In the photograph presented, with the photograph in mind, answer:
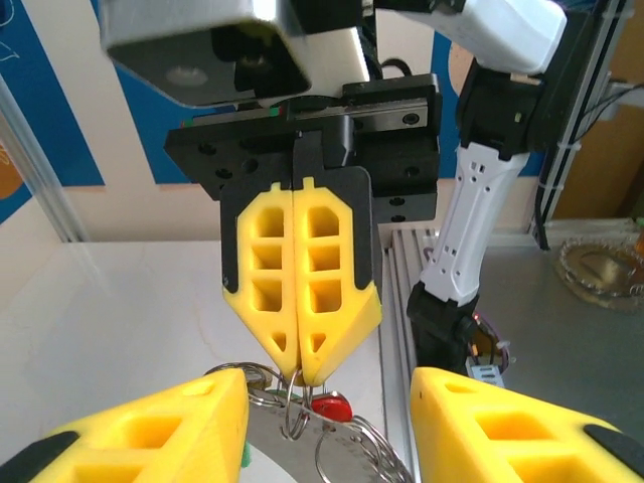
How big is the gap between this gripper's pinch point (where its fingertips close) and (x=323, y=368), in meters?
0.033

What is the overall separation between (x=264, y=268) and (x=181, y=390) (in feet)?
0.207

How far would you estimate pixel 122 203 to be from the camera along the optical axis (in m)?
0.864

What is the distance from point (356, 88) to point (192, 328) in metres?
0.624

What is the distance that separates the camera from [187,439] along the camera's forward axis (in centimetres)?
6.3

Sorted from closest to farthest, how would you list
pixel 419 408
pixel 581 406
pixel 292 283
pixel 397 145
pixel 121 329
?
1. pixel 419 408
2. pixel 292 283
3. pixel 397 145
4. pixel 581 406
5. pixel 121 329

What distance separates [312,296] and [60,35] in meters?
0.775

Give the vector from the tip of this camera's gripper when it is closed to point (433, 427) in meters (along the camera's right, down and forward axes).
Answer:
(0.020, 0.001, -0.017)

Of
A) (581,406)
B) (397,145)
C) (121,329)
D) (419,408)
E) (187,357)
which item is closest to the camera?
(419,408)

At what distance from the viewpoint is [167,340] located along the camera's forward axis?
26.09 inches

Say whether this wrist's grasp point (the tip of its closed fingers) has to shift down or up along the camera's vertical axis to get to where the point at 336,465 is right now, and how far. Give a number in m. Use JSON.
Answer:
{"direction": "down", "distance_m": 0.043}

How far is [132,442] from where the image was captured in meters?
0.070

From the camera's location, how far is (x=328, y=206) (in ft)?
0.423

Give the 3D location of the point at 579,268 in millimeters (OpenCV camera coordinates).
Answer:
(475, 50, 726)

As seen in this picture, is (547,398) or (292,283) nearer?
(292,283)

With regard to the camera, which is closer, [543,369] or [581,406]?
[581,406]

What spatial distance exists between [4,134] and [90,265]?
290mm

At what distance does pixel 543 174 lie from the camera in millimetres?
745

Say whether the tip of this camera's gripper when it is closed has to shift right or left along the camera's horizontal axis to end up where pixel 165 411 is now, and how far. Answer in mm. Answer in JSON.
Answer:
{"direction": "left", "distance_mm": 31}

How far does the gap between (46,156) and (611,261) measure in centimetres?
112.9

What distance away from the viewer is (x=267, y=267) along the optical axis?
139mm

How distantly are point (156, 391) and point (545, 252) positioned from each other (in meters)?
0.745

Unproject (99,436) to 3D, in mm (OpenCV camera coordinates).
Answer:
(-36, 32, 64)

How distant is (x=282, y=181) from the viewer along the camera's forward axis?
0.443 ft

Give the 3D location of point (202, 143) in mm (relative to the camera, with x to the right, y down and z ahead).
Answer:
(-44, -36, 145)

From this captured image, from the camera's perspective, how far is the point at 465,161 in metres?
0.426

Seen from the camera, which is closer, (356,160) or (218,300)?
(356,160)
